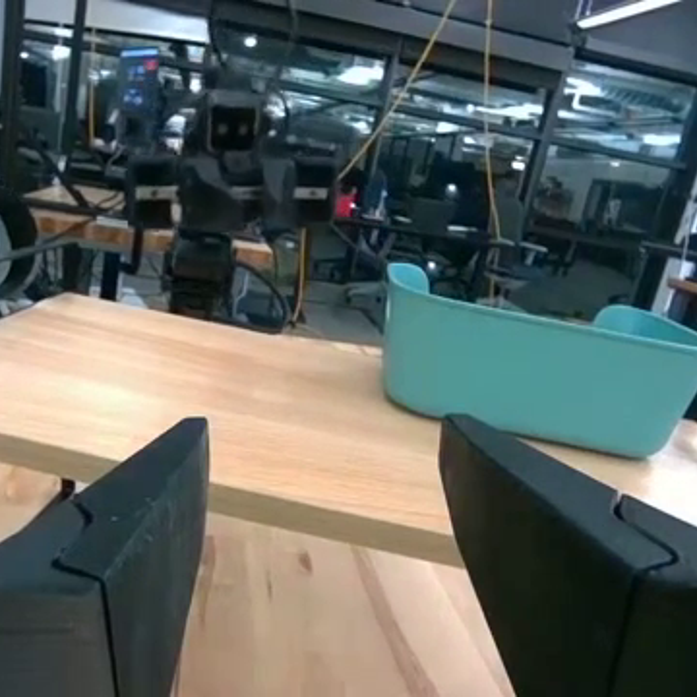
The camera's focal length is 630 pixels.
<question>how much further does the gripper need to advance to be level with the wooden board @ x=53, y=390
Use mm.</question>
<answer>Around 149 mm to go.</answer>
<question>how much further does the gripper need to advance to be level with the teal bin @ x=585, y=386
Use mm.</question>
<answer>Around 172 mm to go.</answer>
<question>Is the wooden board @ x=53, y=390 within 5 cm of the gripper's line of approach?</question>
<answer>Nope.</answer>
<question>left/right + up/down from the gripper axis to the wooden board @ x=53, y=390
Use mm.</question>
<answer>It's 106 mm left and 56 mm down in the gripper's frame.</answer>
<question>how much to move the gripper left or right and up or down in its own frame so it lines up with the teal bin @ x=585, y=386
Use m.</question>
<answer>The alignment correction needed for the teal bin @ x=585, y=386 in the gripper's own frame is 0.132 m right and 0.064 m down.</answer>
